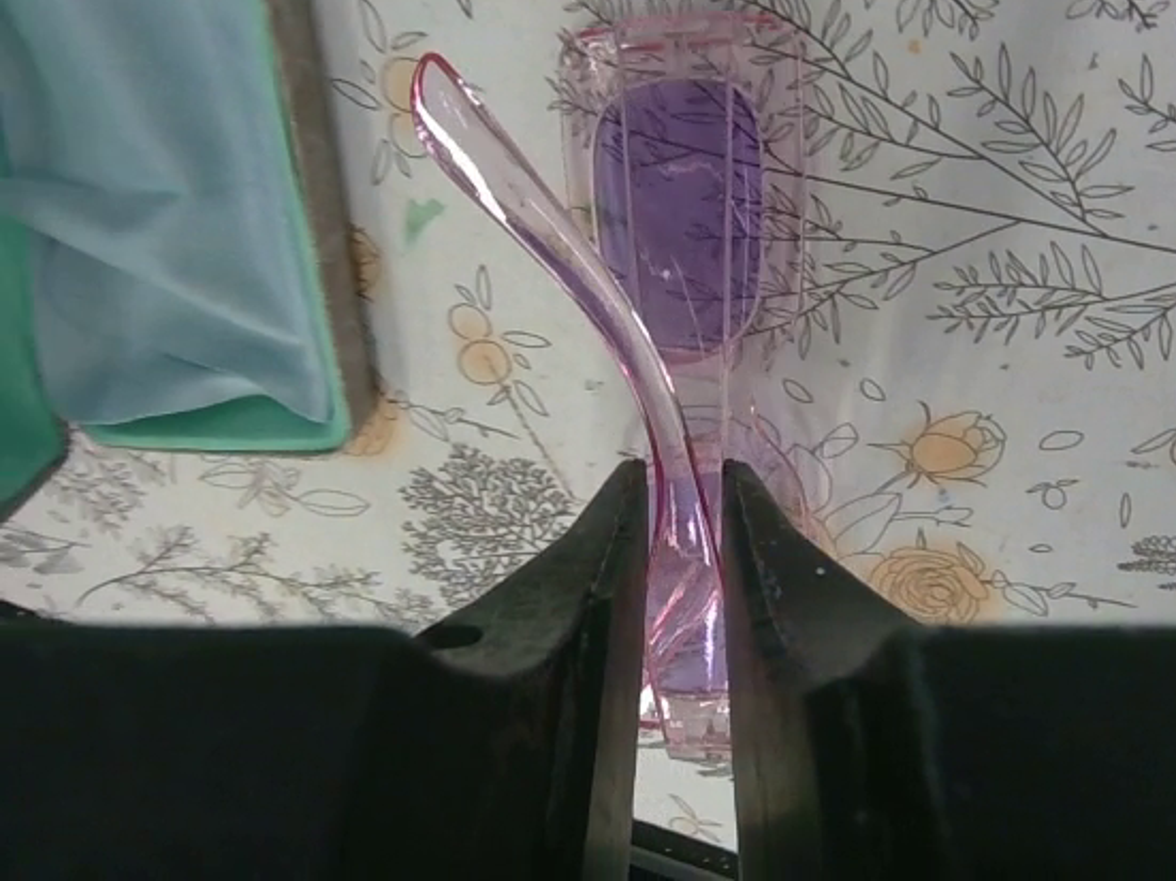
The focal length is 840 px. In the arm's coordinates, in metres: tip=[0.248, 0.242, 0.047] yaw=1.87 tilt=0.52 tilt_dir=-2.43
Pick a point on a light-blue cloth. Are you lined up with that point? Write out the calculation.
Light-blue cloth: at (150, 186)
Where the gripper would land: (721, 402)
Error right in the picture ≈ -0.117 m
Error up in the picture ≈ 0.047 m
Picture right, in the arm's axes = (cos(yaw), sin(yaw)) = (cos(1.87), sin(1.87)) = (-0.295, 0.956)
Picture up, in the arm's axes = (-sin(yaw), cos(yaw)) = (-0.956, -0.295)
Move = error right × picture right + error up × picture up = -0.117 × (-0.295, 0.956) + 0.047 × (-0.956, -0.295) = (-0.010, -0.126) m
New position = tip + move = (0.248, 0.242) + (-0.010, -0.126) = (0.238, 0.116) m
Length of the move = √((-0.010)² + (-0.126)²) = 0.126 m
Lined up (within 0.02 m)? 0.126 ≥ 0.02, so no
